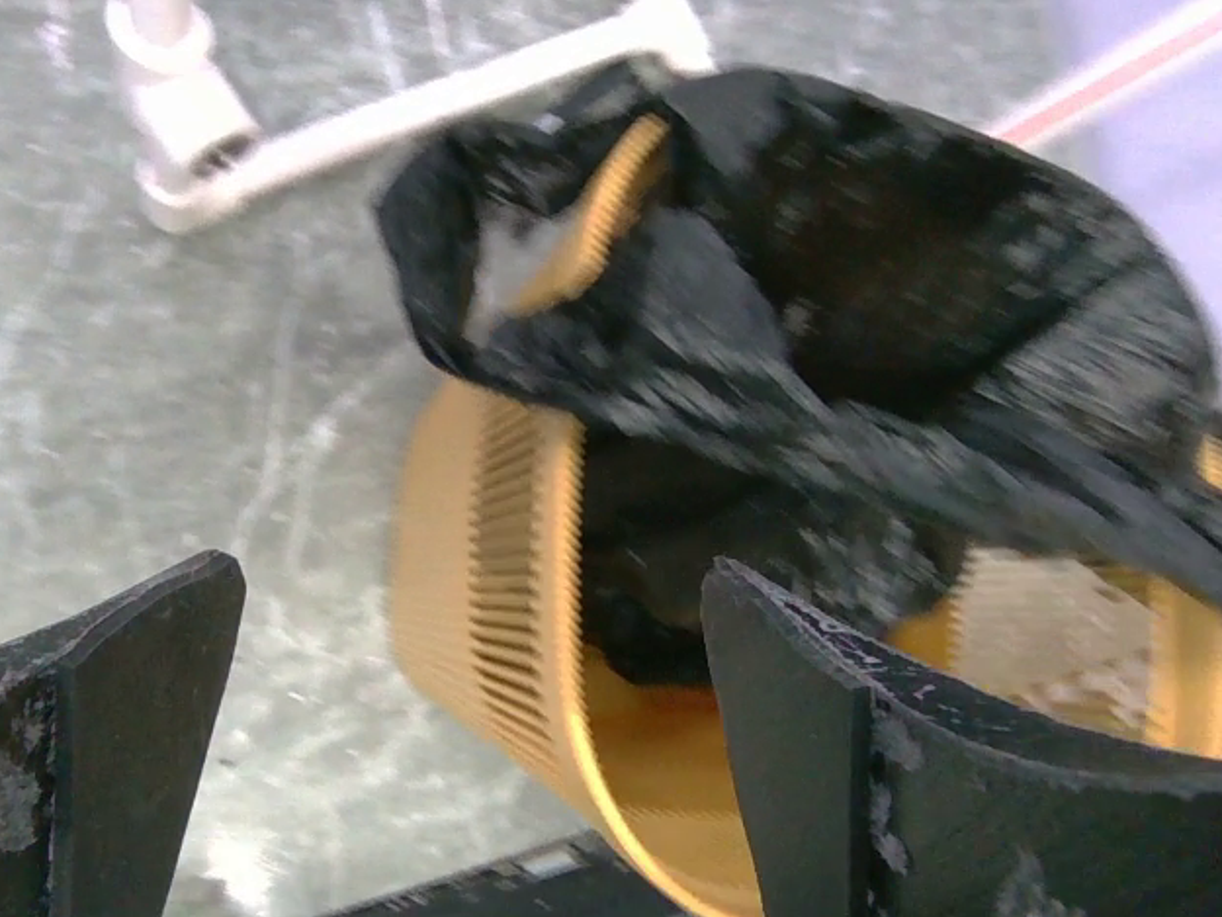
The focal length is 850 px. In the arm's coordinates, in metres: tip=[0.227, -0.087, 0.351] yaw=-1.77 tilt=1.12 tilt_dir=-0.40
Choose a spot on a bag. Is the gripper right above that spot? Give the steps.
Bag: at (874, 356)
Where the gripper would land: (258, 610)
Offset right in the image ≈ 0.209 m
Offset up in the image ≈ 0.098 m
Image right, in the arm's axes = (cos(yaw), sin(yaw)) = (cos(-1.77), sin(-1.77)) = (-0.198, -0.980)
Image up, in the arm's axes = (-sin(yaw), cos(yaw)) = (0.980, -0.198)
Move = offset right · image right + offset up · image up = 0.209 · (-0.198, -0.980) + 0.098 · (0.980, -0.198) = (0.055, -0.224) m
New position = tip + move = (0.227, -0.087) + (0.055, -0.224) = (0.282, -0.311) m
Distance to move = √(0.055² + (-0.224)²) = 0.231 m
Lined up (within 0.02 m)? 0.231 ≥ 0.02, so no
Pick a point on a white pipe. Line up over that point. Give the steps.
White pipe: at (1048, 114)
Where the gripper would land: (258, 610)
Offset right in the image ≈ 0.334 m
Offset up in the image ≈ 0.239 m
Image right, in the arm's axes = (cos(yaw), sin(yaw)) = (cos(-1.77), sin(-1.77)) = (-0.198, -0.980)
Image up, in the arm's axes = (-sin(yaw), cos(yaw)) = (0.980, -0.198)
Move = offset right · image right + offset up · image up = 0.334 · (-0.198, -0.980) + 0.239 · (0.980, -0.198) = (0.168, -0.375) m
New position = tip + move = (0.227, -0.087) + (0.168, -0.375) = (0.395, -0.462) m
Distance to move = √(0.168² + (-0.375)²) = 0.411 m
Lined up to begin with (within 0.02 m)? 0.411 ≥ 0.02, so no
